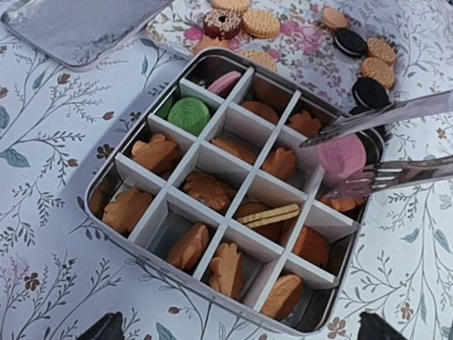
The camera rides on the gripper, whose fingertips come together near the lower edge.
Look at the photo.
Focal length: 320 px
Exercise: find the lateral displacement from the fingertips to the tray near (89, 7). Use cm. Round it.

19 cm to the left

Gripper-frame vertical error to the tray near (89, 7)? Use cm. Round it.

13 cm up

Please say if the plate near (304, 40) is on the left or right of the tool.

right

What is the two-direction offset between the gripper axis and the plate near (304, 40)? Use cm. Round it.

8 cm to the right, then 8 cm up

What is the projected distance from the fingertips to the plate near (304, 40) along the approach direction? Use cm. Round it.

34 cm

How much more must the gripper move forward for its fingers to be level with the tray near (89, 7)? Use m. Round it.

0.33 m

